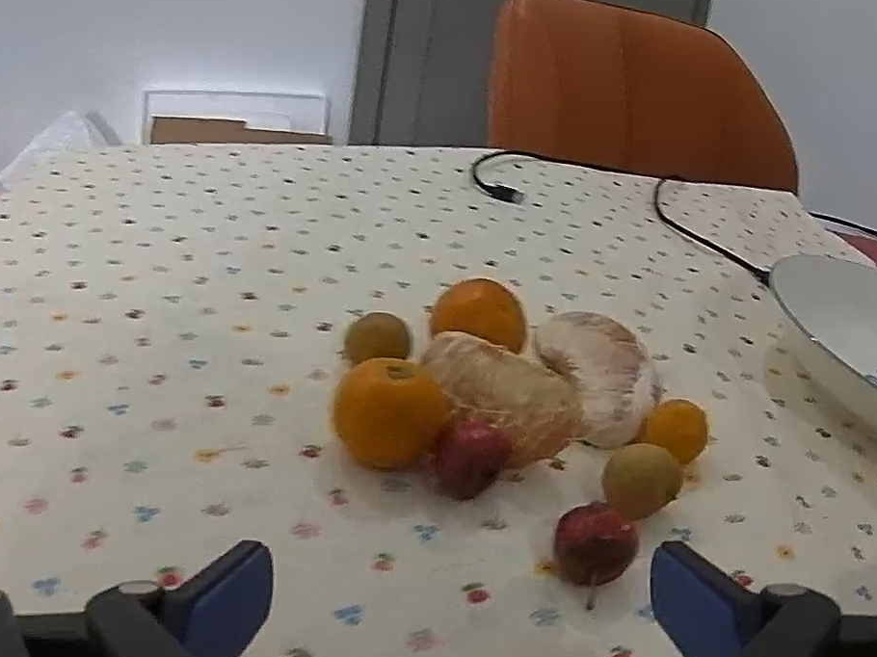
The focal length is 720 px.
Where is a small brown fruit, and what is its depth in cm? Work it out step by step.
Pixel: (642, 480)
Edge pixels: (614, 453), (665, 504)
Span in pixels = √((665 − 614)² + (504 − 453)²) = 72 px
True span ≈ 2.5 cm
Distance = focal length × true span ÷ span in pixels = 720 × 2.5 ÷ 72 = 25.0 cm
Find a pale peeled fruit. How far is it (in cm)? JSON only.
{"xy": [491, 384], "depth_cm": 25.4}
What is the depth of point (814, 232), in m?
0.607
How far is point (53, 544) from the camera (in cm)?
18.7
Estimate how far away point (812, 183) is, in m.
1.339
